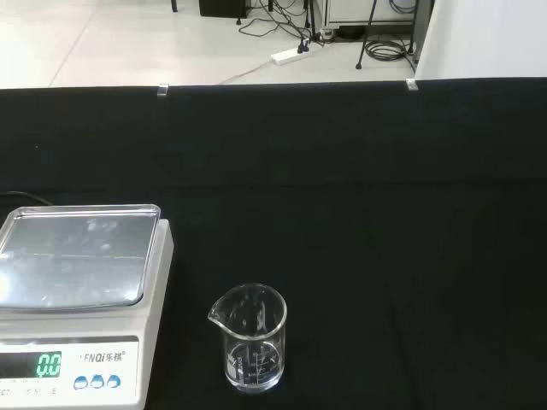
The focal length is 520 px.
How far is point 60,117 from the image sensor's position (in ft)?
3.09

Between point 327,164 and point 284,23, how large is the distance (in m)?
2.44

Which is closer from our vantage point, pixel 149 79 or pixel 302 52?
pixel 149 79

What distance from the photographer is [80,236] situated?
611mm

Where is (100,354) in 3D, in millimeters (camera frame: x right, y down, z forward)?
(-174, 149, 523)

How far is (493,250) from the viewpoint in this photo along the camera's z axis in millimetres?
699

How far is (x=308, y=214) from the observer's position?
74.8 cm

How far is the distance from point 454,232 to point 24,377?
1.803 feet

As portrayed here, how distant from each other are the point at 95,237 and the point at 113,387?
0.18 meters

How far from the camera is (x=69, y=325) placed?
1.756ft

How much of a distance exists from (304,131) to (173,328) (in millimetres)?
450

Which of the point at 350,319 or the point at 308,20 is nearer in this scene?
the point at 350,319

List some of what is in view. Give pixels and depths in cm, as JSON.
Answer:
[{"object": "white power strip", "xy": [290, 54], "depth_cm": 272.0}]

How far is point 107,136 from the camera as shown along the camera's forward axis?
2.948 ft

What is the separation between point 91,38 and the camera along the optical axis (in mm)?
2898

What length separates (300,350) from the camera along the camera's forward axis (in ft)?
1.89

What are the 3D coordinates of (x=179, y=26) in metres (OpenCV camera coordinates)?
(-0.553, -1.039, 3.030)

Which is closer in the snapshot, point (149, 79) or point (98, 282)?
point (98, 282)
